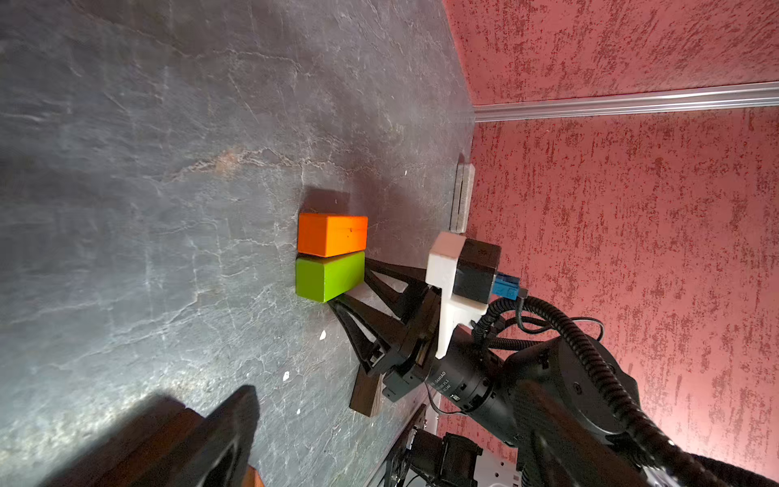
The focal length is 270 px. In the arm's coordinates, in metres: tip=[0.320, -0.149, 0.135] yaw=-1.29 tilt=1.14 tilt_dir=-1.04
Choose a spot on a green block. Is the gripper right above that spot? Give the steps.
Green block: at (326, 278)
Where the gripper would land: (180, 317)
Gap right in the picture ≈ 0.087 m
Gap up in the picture ≈ -0.003 m
Picture right, in the arm's axes = (cos(yaw), sin(yaw)) = (cos(-1.29), sin(-1.29)) = (0.277, -0.961)
Picture up, in the arm's axes = (-sin(yaw), cos(yaw)) = (0.961, 0.277)
Move = gap right · picture right + gap up · picture up = 0.087 · (0.277, -0.961) + (-0.003) · (0.961, 0.277) = (0.021, -0.084) m
Goal = tip + move = (0.320, -0.149) + (0.021, -0.084) = (0.341, -0.233) m
Distance to move = √(0.021² + (-0.084)²) = 0.087 m
Lined up (within 0.02 m)? 0.087 ≥ 0.02, so no
